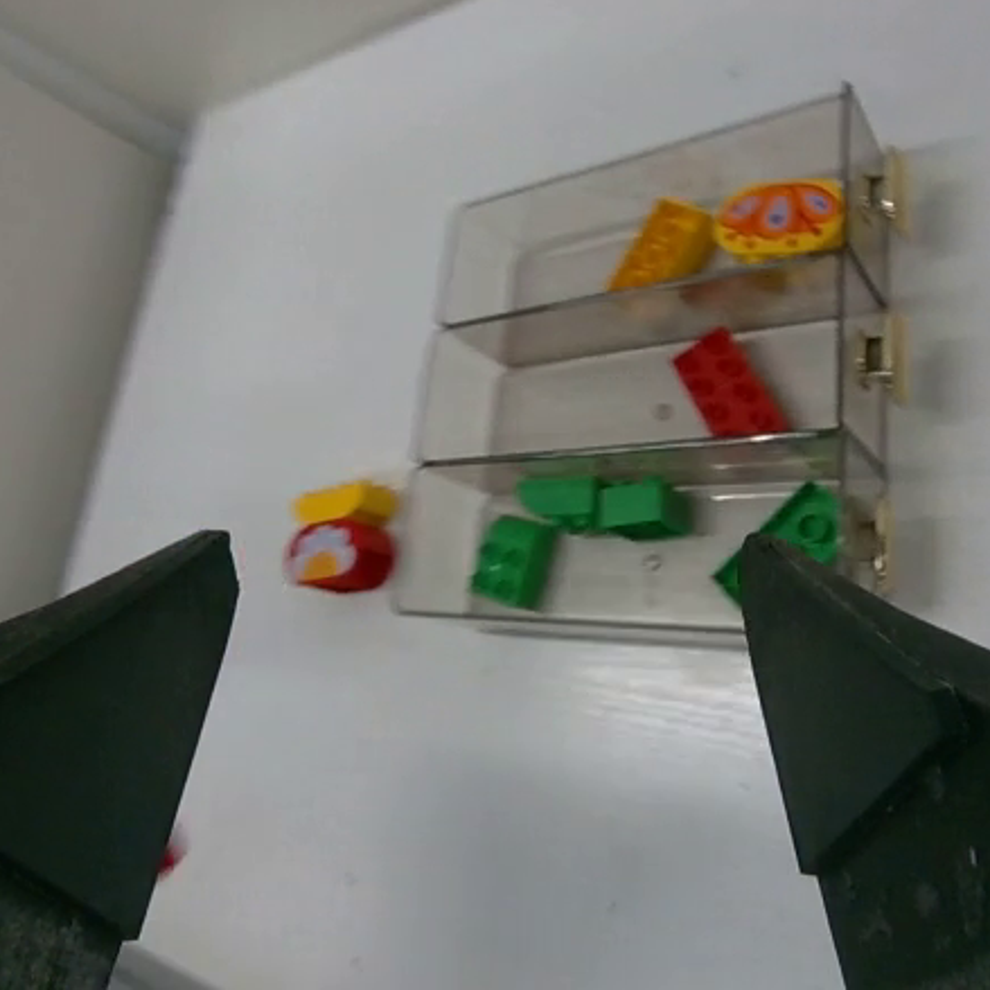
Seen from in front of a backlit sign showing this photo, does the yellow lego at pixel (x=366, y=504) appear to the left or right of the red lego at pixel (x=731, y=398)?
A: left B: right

A

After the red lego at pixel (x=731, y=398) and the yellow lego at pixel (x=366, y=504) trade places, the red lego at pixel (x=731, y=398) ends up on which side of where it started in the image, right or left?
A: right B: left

B

